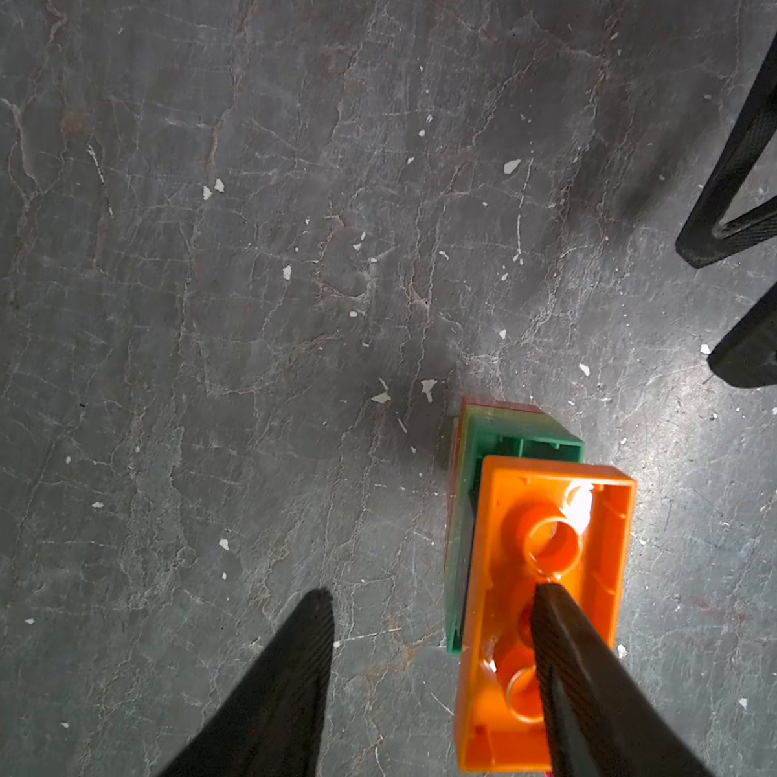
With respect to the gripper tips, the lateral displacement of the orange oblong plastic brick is 2.5 centimeters right.
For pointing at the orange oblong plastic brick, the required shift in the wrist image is up.
